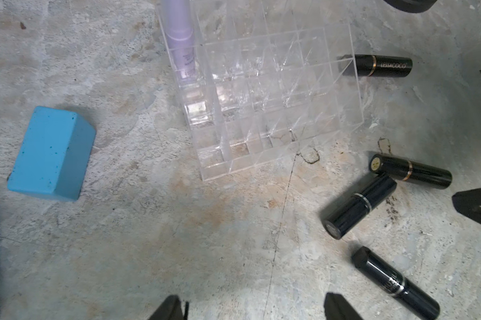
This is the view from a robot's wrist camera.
Estimate the distance between the fingertips and the blue block @ x=52, y=154. I need it in centimeters.
16.0 centimeters
How far must you still advance to be level with the lavender tube @ x=178, y=26, in centimeters?
9.9 centimeters
Is the gripper going to be short of the organizer @ x=272, y=88 even after moving 40 centimeters in the direction it points?
nope
Work out how far left or right the lavender tube @ x=178, y=26 is from the claw. I need it in centimeters.
4.6 centimeters to the left
How should I move — left/right, up/down — so the gripper aims at the organizer @ x=272, y=88, in centimeters?
1.8 centimeters to the right and 6.1 centimeters up
In the wrist camera, up or down from the end effector centerline, how far is the lavender tube @ x=178, y=26, in centimeters?
10.3 centimeters up
